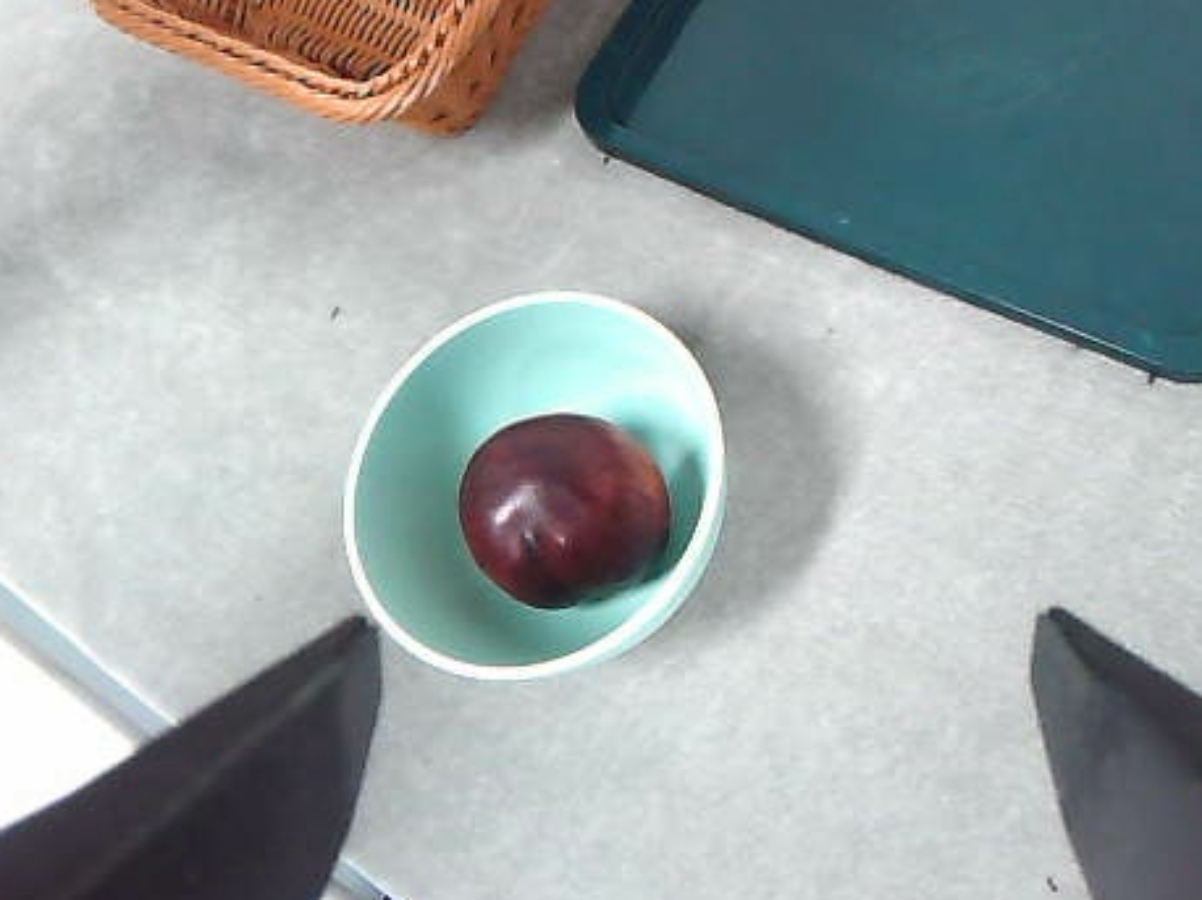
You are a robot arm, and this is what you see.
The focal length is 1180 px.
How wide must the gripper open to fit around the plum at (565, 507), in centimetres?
About 6.2 centimetres
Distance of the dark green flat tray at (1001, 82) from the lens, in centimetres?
About 41.9 centimetres
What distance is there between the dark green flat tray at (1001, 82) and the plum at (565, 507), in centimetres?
About 21.7 centimetres
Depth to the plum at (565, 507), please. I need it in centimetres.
About 34.0 centimetres
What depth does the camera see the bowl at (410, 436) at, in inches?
About 15.0 inches
